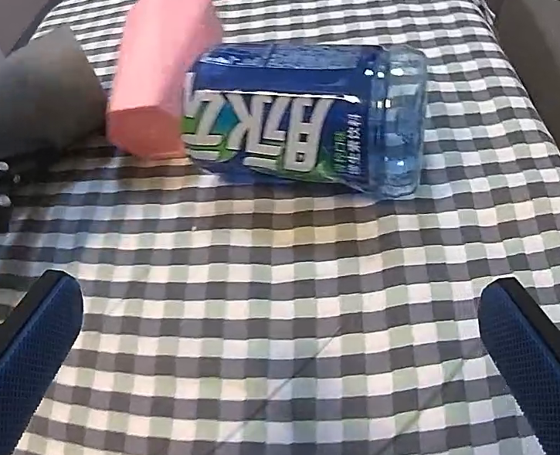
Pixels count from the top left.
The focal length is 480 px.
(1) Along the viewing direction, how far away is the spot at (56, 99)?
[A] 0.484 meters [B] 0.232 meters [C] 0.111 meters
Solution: B
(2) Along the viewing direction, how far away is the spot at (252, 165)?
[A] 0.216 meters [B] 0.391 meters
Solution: A
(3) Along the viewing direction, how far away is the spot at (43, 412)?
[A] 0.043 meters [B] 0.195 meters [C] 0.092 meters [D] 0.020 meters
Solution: B
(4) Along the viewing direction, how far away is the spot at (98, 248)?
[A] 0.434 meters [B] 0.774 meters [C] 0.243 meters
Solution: C
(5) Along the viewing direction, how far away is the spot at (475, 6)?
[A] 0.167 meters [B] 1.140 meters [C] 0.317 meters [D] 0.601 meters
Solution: C
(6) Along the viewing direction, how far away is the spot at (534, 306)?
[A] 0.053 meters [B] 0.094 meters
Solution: B
